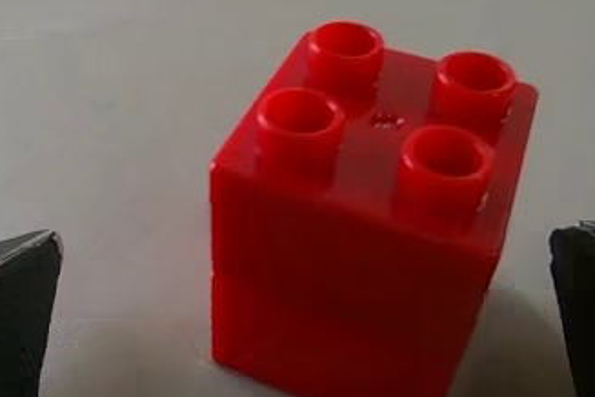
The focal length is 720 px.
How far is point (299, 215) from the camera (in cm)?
8.2
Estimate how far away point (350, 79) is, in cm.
9.4
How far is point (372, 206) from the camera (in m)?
0.080
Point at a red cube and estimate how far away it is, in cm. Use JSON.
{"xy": [372, 230], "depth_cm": 7.9}
